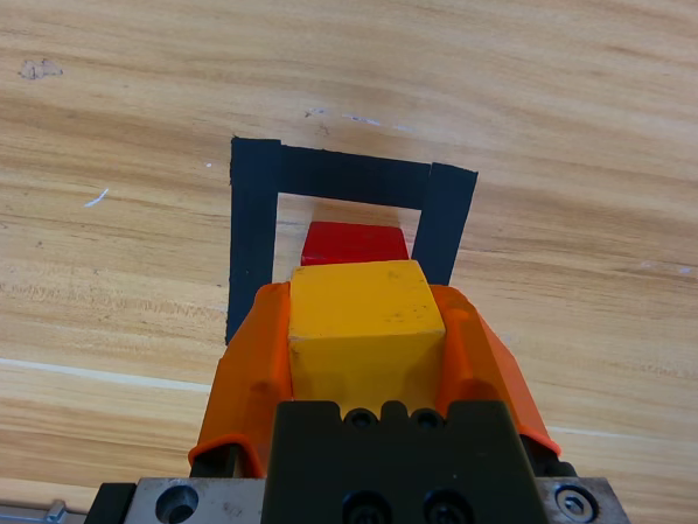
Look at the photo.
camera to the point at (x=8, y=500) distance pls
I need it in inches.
10.9 in.
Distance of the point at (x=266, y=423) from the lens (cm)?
9.1 cm.
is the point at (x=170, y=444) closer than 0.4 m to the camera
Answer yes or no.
Yes.
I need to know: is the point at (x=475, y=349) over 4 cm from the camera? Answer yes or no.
Yes.
